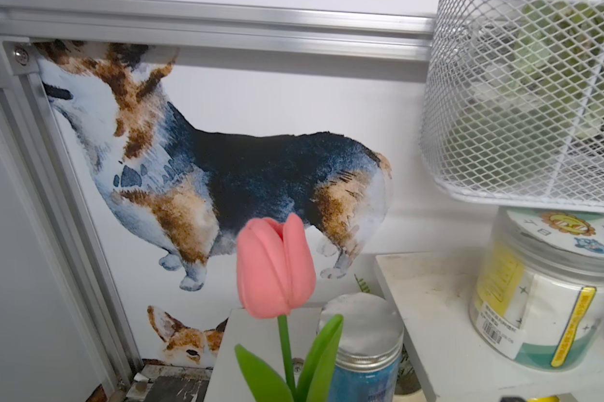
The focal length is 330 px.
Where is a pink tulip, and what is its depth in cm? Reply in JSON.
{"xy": [276, 277], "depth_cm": 14.4}
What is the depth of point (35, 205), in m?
0.341
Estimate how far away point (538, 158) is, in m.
0.199
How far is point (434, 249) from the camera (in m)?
0.393
